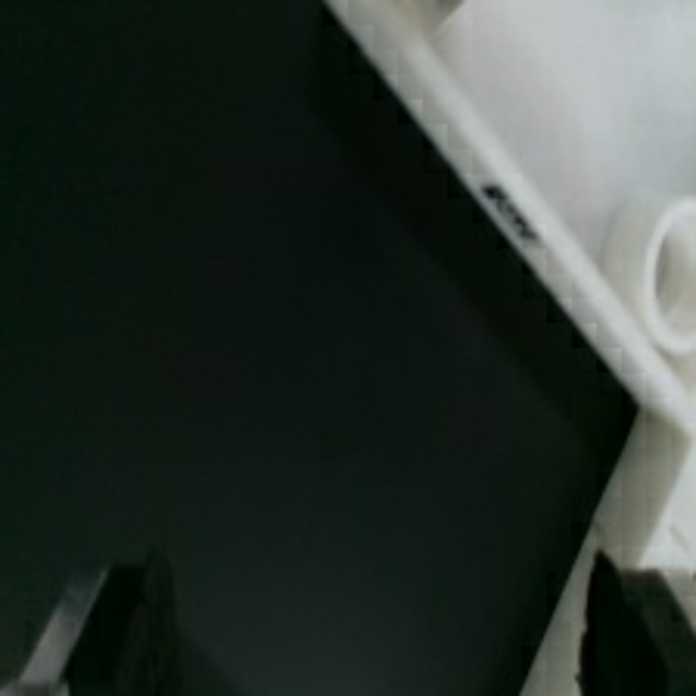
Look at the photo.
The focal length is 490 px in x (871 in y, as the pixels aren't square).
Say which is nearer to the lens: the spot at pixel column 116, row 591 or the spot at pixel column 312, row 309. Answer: the spot at pixel column 116, row 591
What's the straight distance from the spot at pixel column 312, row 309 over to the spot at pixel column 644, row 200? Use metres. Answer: 0.13 metres
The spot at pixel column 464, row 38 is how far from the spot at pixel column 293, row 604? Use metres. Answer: 0.14 metres
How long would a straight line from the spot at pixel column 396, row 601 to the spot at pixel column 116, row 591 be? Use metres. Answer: 0.15 metres
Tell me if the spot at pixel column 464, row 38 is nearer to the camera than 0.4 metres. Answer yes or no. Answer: yes
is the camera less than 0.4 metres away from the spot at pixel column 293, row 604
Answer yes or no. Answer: yes
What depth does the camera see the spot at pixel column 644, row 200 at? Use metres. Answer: 0.19 metres
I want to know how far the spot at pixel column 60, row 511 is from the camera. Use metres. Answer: 0.19 metres
